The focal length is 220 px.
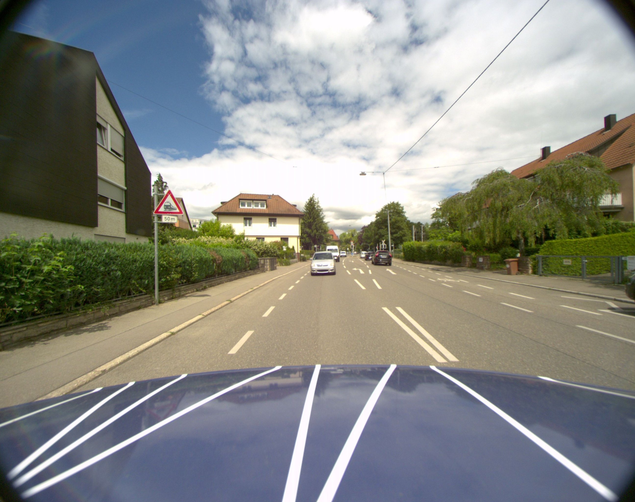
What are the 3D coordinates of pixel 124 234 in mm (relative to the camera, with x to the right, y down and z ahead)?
(-10539, -1009, 12095)

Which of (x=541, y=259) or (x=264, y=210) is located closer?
(x=541, y=259)

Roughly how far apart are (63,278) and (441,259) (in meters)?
24.4

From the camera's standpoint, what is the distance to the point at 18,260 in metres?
3.85

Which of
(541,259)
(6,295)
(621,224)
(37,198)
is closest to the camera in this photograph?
(6,295)

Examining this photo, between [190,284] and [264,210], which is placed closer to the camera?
[190,284]

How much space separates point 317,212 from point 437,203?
36768mm

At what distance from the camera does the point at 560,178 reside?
1199cm

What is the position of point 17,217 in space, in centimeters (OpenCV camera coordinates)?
(-895, -108, 662)

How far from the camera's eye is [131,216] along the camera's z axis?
41.3 ft

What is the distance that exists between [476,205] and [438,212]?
56.2 metres

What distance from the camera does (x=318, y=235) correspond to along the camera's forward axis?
183ft

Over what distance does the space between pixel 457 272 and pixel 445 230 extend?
52.8m

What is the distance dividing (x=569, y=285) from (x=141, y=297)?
15.9 meters

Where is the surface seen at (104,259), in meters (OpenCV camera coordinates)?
(-5.10, 0.14, 5.31)

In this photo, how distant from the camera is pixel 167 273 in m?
6.95

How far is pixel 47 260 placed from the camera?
169 inches

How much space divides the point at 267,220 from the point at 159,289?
2593cm

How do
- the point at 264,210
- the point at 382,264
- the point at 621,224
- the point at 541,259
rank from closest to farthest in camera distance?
the point at 541,259 < the point at 621,224 < the point at 382,264 < the point at 264,210

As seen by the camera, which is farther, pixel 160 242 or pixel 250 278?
pixel 160 242

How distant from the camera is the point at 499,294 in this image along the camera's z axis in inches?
336

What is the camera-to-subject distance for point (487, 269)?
1558 cm

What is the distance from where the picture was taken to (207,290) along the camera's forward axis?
9.45m
